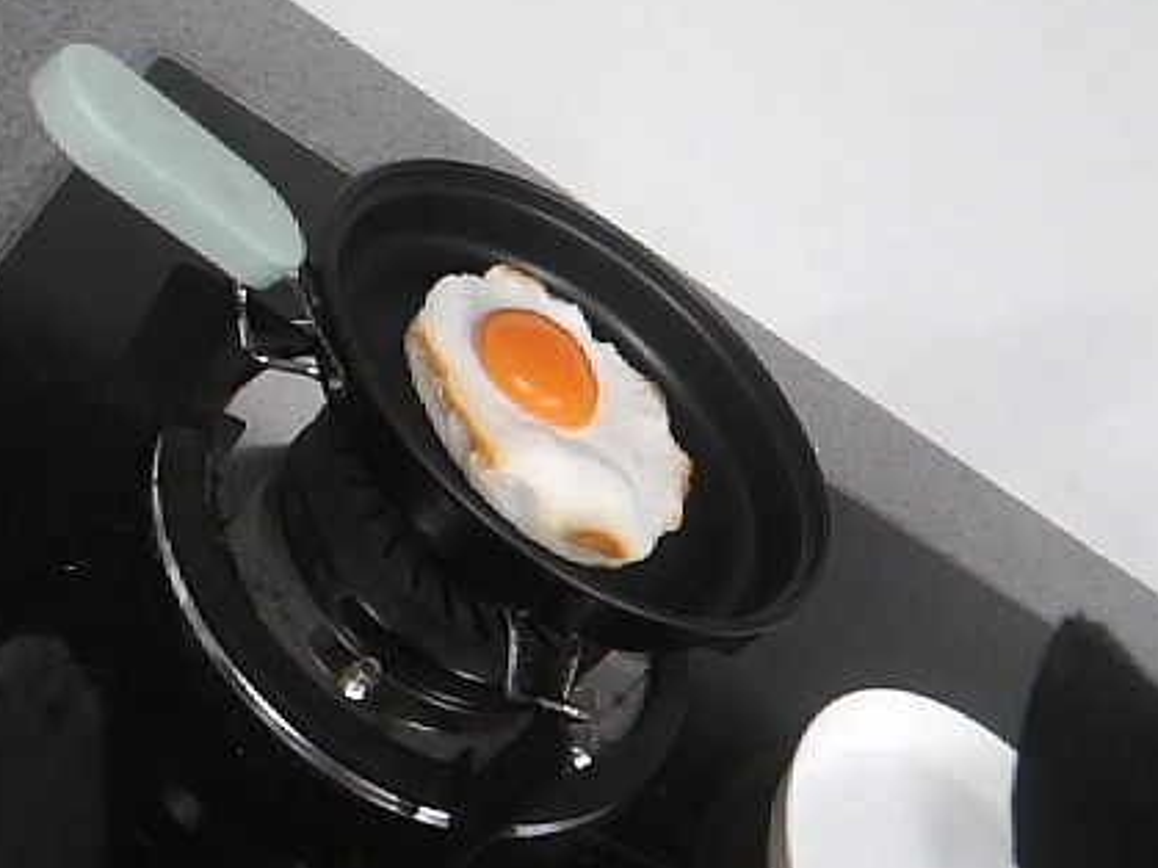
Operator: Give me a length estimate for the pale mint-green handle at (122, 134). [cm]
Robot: 6.3
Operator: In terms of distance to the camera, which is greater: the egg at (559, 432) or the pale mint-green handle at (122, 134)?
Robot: egg
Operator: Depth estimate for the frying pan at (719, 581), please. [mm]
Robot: 378
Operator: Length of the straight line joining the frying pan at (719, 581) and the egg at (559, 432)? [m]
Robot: 0.062
